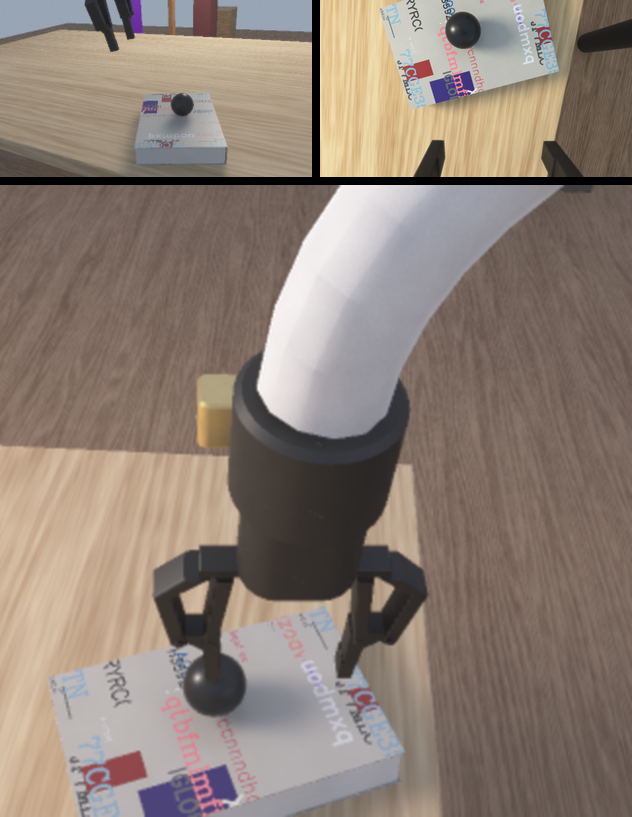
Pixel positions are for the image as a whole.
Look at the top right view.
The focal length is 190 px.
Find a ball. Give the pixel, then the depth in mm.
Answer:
[463, 30], 202 mm

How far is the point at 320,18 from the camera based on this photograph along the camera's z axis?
0.287 m

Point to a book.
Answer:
[477, 67]

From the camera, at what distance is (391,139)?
1.003 ft

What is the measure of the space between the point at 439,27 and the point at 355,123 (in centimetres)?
21.2

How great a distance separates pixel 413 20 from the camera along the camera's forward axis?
9.69 inches

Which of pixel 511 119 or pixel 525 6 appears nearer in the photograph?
pixel 525 6

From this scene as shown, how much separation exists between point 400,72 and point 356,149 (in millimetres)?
168

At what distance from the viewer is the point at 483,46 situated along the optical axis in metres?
0.244

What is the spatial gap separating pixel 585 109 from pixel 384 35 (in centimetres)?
93.7

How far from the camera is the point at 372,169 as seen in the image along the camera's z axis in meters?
0.315

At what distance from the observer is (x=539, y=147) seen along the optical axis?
290 millimetres

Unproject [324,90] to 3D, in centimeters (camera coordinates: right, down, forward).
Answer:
(-24.6, 0.3, 30.2)

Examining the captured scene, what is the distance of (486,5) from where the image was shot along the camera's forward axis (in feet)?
0.779

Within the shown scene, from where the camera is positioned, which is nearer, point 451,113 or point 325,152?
point 451,113

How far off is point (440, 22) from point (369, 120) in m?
0.197

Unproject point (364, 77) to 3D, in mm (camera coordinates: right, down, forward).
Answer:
(-178, -17, 295)

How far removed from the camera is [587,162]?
94.1 cm

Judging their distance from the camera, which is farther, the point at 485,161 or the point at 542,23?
the point at 485,161
